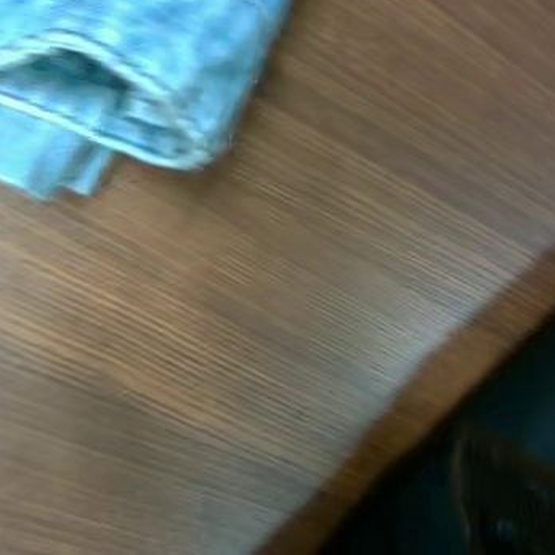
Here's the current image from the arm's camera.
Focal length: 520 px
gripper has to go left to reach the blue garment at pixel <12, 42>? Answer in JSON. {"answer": true}
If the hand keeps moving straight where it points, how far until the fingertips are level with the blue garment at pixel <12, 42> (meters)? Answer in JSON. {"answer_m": 0.071}
